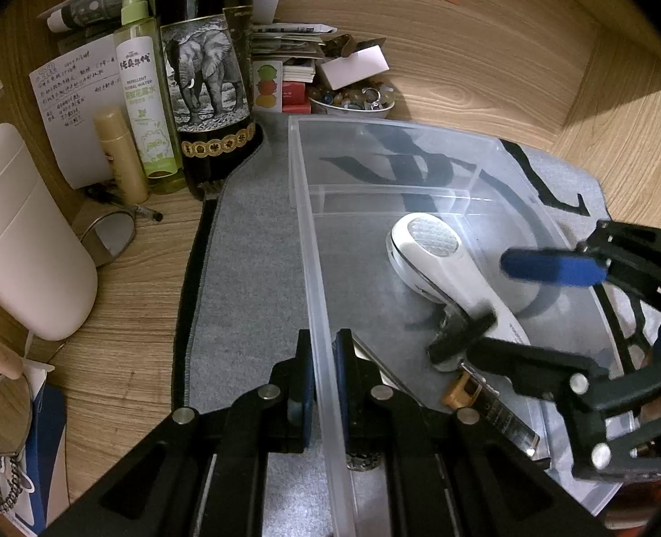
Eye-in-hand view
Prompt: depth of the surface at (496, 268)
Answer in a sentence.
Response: The camera is 19.3 cm from the surface at (496, 268).

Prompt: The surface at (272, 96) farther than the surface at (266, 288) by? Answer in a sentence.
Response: I'd say 5.7 cm.

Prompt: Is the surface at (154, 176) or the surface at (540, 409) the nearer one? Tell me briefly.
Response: Looks like the surface at (540, 409).

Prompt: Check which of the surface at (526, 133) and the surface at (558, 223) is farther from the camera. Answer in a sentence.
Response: I'd go with the surface at (526, 133).

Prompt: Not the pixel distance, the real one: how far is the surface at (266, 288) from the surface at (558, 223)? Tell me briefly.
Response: Looks like 34.6 cm.

